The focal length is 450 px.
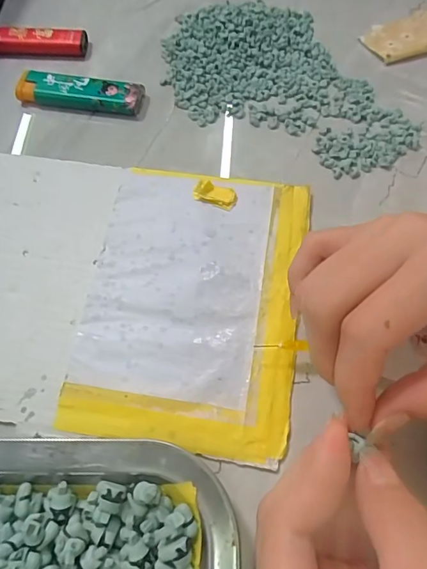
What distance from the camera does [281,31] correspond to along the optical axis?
1.034 feet

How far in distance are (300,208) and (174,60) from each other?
14.5 centimetres

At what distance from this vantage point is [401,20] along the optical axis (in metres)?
0.327

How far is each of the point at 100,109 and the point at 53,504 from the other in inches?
9.02

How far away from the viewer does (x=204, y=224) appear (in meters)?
0.249

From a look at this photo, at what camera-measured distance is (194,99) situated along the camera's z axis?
11.58 inches

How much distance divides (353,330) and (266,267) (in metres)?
0.093

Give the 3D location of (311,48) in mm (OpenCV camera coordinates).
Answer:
(68, -164, 311)

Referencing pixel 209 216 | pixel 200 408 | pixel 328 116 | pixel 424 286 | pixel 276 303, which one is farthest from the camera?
pixel 328 116

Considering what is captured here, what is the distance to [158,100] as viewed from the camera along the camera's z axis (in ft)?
0.978

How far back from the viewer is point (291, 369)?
0.219m

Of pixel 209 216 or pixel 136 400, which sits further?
pixel 209 216

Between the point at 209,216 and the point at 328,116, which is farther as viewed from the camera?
the point at 328,116

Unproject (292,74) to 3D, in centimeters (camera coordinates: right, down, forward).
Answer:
(5.3, -14.2, 30.2)

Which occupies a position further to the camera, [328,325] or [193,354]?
[193,354]

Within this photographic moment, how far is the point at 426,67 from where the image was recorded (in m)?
0.310

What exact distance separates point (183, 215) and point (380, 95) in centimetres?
16.0

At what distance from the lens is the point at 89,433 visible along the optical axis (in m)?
0.206

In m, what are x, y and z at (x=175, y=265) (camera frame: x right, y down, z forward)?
(-0.020, -0.010, 0.239)

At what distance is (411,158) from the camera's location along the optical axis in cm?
27.5

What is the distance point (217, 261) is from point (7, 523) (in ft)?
0.490

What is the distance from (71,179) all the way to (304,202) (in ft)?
0.456

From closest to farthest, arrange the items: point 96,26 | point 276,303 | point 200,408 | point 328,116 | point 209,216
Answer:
1. point 200,408
2. point 276,303
3. point 209,216
4. point 328,116
5. point 96,26
